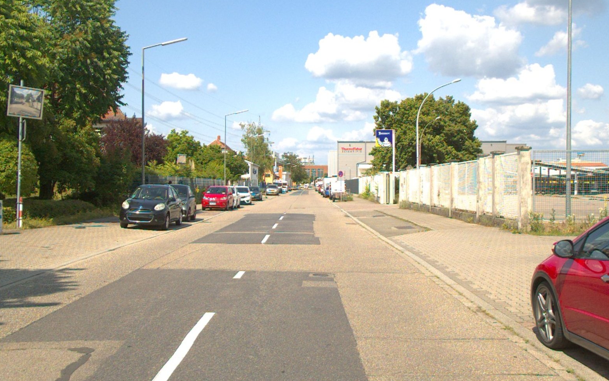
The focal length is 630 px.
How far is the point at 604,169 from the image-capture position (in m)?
17.9

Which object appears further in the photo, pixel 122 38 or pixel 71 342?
pixel 122 38

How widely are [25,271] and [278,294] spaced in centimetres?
515

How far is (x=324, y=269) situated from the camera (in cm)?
1159

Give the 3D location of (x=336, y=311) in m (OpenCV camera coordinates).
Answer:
(0.39, 1.39, 7.62)

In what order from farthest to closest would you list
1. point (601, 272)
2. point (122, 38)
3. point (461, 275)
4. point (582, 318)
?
point (122, 38), point (461, 275), point (582, 318), point (601, 272)

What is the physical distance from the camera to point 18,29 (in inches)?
835

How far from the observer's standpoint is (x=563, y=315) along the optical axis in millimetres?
5893

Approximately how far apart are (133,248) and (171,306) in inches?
296

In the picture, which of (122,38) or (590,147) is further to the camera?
(122,38)

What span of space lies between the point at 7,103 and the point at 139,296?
1297 cm

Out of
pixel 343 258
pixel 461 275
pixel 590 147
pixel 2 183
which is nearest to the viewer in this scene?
pixel 461 275

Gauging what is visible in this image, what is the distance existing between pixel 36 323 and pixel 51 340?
2.96 ft

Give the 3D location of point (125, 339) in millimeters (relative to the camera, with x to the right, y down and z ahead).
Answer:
(-1772, 1407, 6236)

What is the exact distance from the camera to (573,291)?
5.63 m

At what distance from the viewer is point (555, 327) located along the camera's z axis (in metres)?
6.08

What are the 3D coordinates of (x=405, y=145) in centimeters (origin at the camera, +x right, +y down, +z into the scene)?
(1252, -539, 7800)

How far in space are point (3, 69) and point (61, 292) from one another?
46.6 feet

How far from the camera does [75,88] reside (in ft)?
91.6

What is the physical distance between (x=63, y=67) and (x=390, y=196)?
32370 mm

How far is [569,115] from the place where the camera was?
18.5 m

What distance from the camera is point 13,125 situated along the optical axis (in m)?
21.4

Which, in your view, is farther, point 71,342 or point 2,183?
point 2,183
